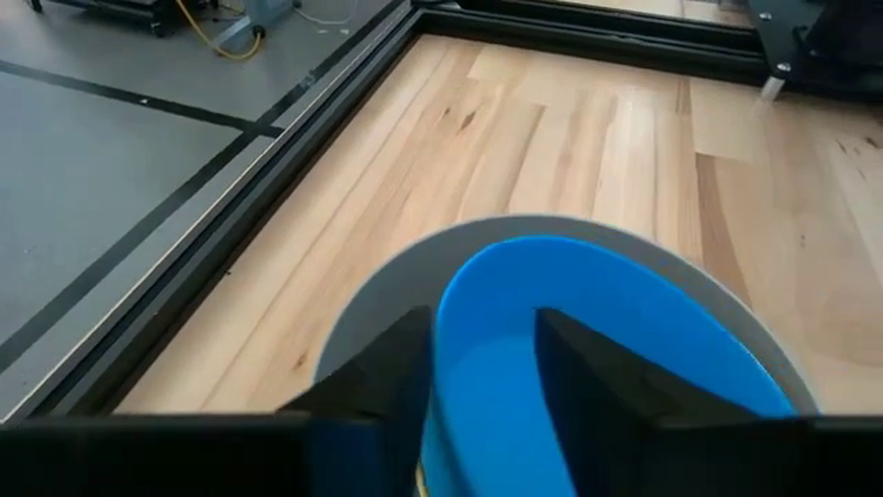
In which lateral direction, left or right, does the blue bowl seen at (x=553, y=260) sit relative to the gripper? Right
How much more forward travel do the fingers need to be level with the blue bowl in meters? Roughly 0.039 m
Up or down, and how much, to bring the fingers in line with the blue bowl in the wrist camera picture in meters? Up: 0.003 m
